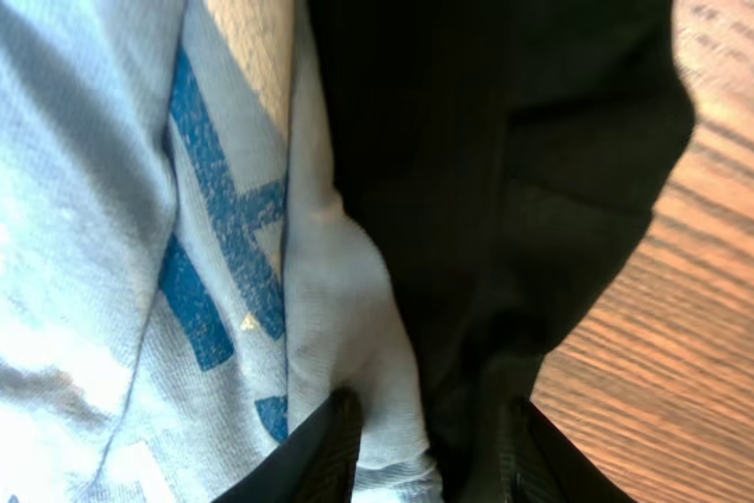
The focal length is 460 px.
In the photo, is the light-blue garment at pixel [141, 330] right or left of the black garment at pixel [510, 106]?
(A) right
(B) left
(B) left
The light-blue garment at pixel [141, 330] stays where it is. Does the black garment at pixel [510, 106] need to move up or down in the image to get there?
(A) down
(B) up
(A) down
